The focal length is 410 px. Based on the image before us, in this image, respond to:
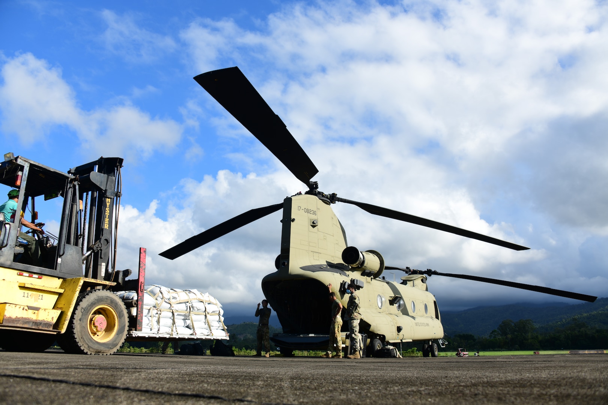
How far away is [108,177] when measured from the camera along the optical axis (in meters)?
8.27

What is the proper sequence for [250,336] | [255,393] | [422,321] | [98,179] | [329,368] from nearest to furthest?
[255,393] < [329,368] < [98,179] < [422,321] < [250,336]

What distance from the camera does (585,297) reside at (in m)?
11.7

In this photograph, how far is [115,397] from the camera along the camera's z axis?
6.58 ft

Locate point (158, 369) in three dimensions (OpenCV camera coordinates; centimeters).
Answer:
(-133, 152, 376)

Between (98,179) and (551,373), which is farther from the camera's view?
(98,179)

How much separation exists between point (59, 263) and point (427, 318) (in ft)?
39.3

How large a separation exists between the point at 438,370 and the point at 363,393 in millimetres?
2470

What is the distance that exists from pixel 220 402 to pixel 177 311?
11.9 meters

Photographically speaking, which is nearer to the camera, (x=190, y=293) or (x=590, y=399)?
(x=590, y=399)

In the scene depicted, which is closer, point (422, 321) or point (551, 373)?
point (551, 373)

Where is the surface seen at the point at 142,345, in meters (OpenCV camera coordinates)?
(-7.47, 6.58, 19.00)

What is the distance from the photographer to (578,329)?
1176 inches

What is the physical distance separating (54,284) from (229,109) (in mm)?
4008

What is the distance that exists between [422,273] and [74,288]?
511 inches

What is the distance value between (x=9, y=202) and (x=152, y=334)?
615cm

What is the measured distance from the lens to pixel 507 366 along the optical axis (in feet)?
17.1

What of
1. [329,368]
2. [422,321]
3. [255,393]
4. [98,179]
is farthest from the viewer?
[422,321]

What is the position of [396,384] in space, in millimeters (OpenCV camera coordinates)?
(625, 1233, 2783)

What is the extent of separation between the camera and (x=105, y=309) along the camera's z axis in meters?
7.31

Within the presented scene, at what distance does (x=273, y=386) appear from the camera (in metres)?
2.66

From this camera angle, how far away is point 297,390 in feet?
8.12

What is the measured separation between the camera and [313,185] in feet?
36.7
